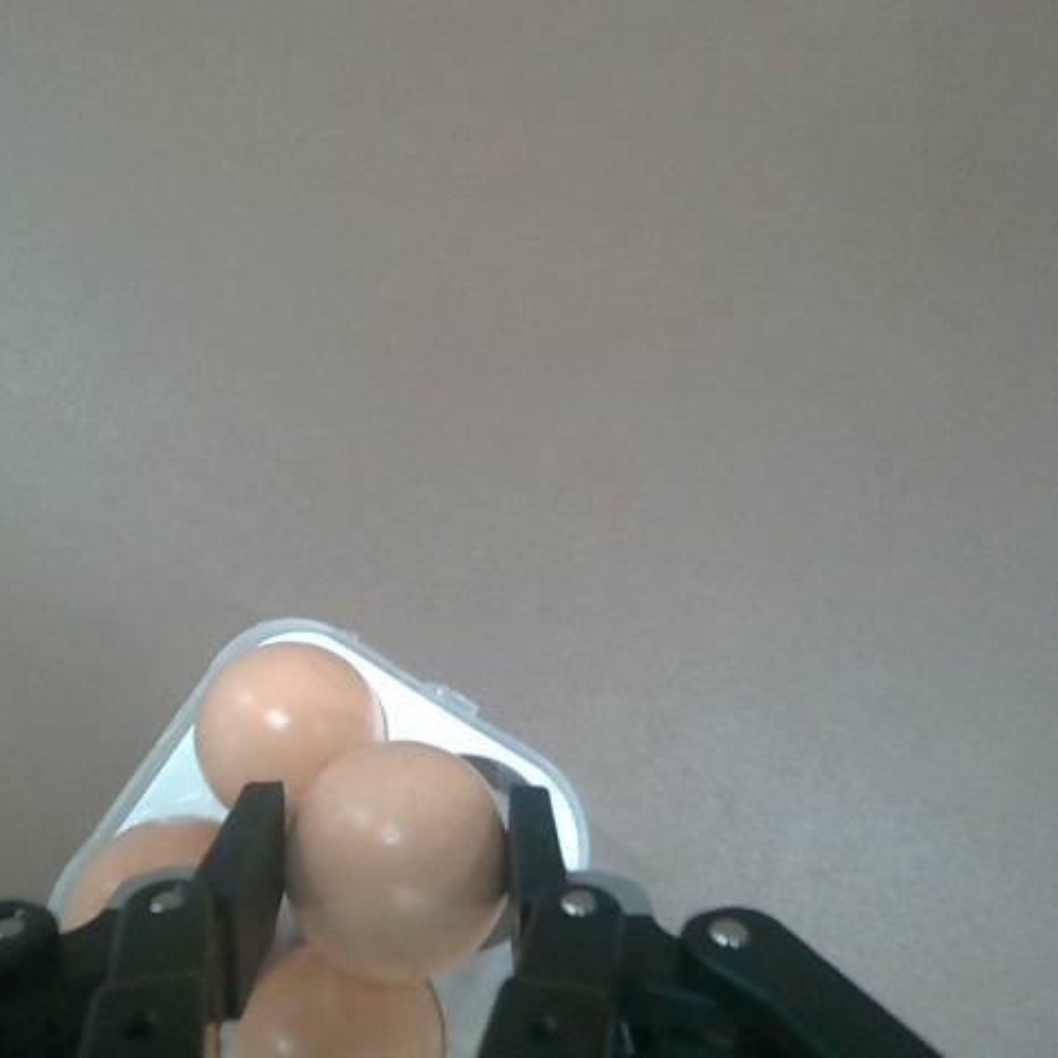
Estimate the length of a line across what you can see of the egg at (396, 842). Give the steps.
Physical size ~ 4.1 cm
Endpoints: (396, 741), (396, 981)
Size in pixels = 981 - 741 = 240 px
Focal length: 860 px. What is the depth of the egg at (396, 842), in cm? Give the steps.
Depth = focal length * physical size / size in pixels = 860 * 4.1 / 240 = 14.7 cm
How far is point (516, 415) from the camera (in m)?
0.265
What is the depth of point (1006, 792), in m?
0.213
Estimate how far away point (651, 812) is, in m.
0.220
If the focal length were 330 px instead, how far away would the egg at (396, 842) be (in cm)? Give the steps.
Depth = focal length * physical size / size in pixels = 330 * 4.1 / 240 = 5.6 cm
